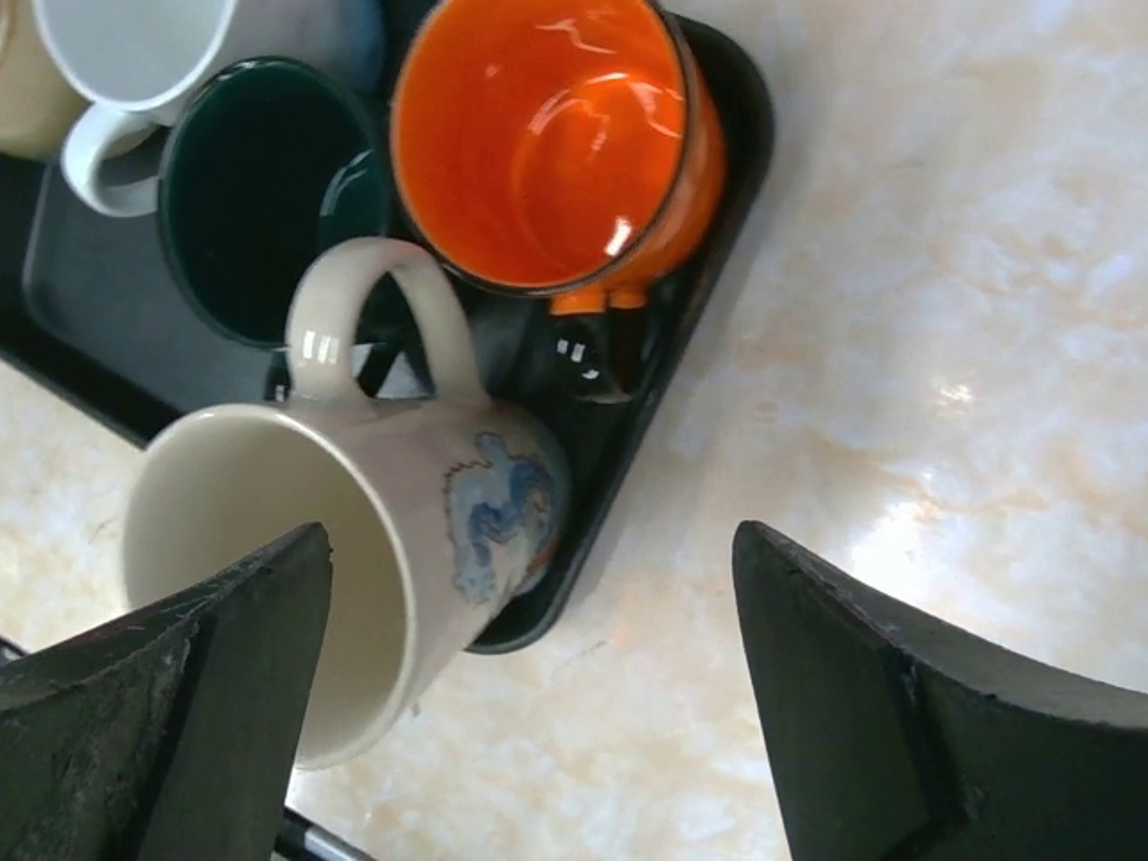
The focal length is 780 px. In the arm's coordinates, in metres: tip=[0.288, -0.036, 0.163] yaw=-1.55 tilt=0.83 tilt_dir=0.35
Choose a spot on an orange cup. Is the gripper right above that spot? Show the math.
Orange cup: at (558, 144)
Where the gripper would land: (672, 452)
Offset right in the picture ≈ -0.042 m
Offset up in the picture ≈ 0.112 m
Picture right, in the arm's axes = (cos(yaw), sin(yaw)) = (cos(-1.55), sin(-1.55)) = (0.021, -1.000)
Picture up, in the arm's axes = (-sin(yaw), cos(yaw)) = (1.000, 0.021)
Move = offset right × picture right + offset up × picture up = -0.042 × (0.021, -1.000) + 0.112 × (1.000, 0.021) = (0.111, 0.044) m
Goal = tip + move = (0.288, -0.036) + (0.111, 0.044) = (0.399, 0.008) m
Length of the move = √(0.111² + 0.044²) = 0.119 m
Lined up (within 0.02 m)? 0.119 ≥ 0.02, so no
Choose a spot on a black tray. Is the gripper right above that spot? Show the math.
Black tray: at (78, 313)
Where the gripper would land: (672, 452)
Offset right in the picture ≈ -0.300 m
Offset up in the picture ≈ 0.057 m
Picture right, in the arm's axes = (cos(yaw), sin(yaw)) = (cos(-1.55), sin(-1.55)) = (0.021, -1.000)
Picture up, in the arm's axes = (-sin(yaw), cos(yaw)) = (1.000, 0.021)
Move = offset right × picture right + offset up × picture up = -0.300 × (0.021, -1.000) + 0.057 × (1.000, 0.021) = (0.051, 0.301) m
Goal = tip + move = (0.288, -0.036) + (0.051, 0.301) = (0.339, 0.265) m
Length of the move = √(0.051² + 0.301²) = 0.305 m
Lined up (within 0.02 m)? 0.305 ≥ 0.02, so no
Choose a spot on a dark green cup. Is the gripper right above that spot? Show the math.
Dark green cup: at (273, 169)
Where the gripper would land: (672, 452)
Offset right in the picture ≈ -0.137 m
Offset up in the picture ≈ 0.102 m
Picture right, in the arm's axes = (cos(yaw), sin(yaw)) = (cos(-1.55), sin(-1.55)) = (0.021, -1.000)
Picture up, in the arm's axes = (-sin(yaw), cos(yaw)) = (1.000, 0.021)
Move = offset right × picture right + offset up × picture up = -0.137 × (0.021, -1.000) + 0.102 × (1.000, 0.021) = (0.099, 0.139) m
Goal = tip + move = (0.288, -0.036) + (0.099, 0.139) = (0.387, 0.103) m
Length of the move = √(0.099² + 0.139²) = 0.171 m
Lined up (within 0.02 m)? 0.171 ≥ 0.02, so no
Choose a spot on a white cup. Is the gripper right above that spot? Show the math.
White cup: at (135, 49)
Where the gripper would land: (672, 452)
Offset right in the picture ≈ -0.176 m
Offset up in the picture ≈ 0.141 m
Picture right, in the arm's axes = (cos(yaw), sin(yaw)) = (cos(-1.55), sin(-1.55)) = (0.021, -1.000)
Picture up, in the arm's axes = (-sin(yaw), cos(yaw)) = (1.000, 0.021)
Move = offset right × picture right + offset up × picture up = -0.176 × (0.021, -1.000) + 0.141 × (1.000, 0.021) = (0.137, 0.179) m
Goal = tip + move = (0.288, -0.036) + (0.137, 0.179) = (0.425, 0.143) m
Length of the move = √(0.137² + 0.179²) = 0.225 m
Lined up (within 0.02 m)? 0.225 ≥ 0.02, so no
